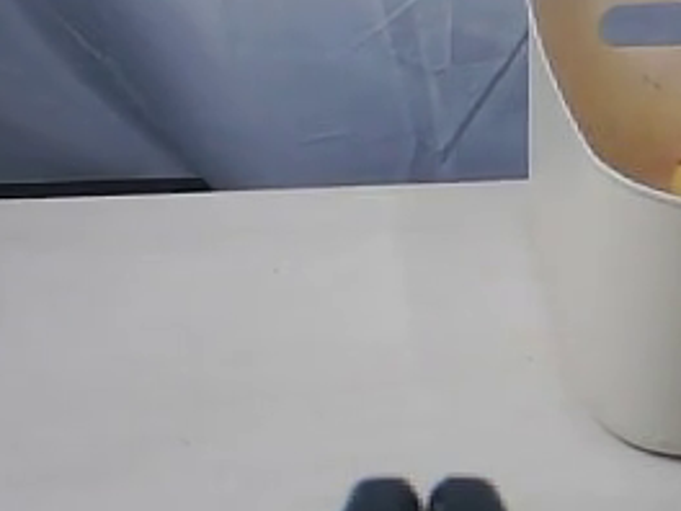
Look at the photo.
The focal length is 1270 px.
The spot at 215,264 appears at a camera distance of 69.6cm.
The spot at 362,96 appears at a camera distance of 90.3cm.
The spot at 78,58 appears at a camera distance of 98.0cm.
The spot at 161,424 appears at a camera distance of 59.2cm.
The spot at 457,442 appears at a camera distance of 57.8cm.
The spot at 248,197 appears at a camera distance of 74.8cm.
